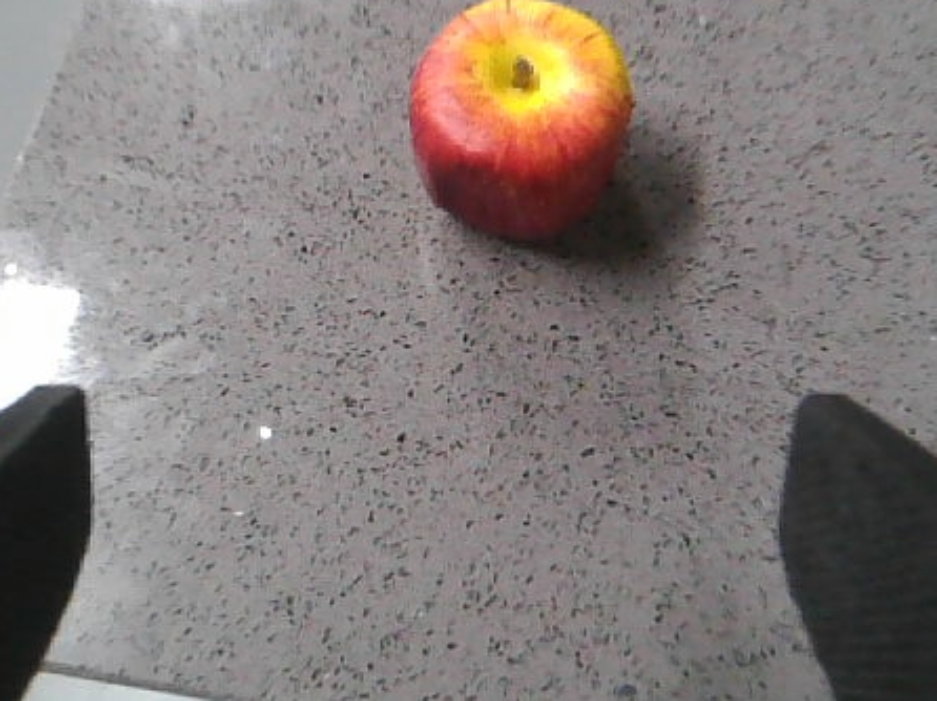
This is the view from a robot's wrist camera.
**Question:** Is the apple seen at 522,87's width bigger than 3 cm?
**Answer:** yes

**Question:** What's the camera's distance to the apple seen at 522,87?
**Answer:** 12.0 in

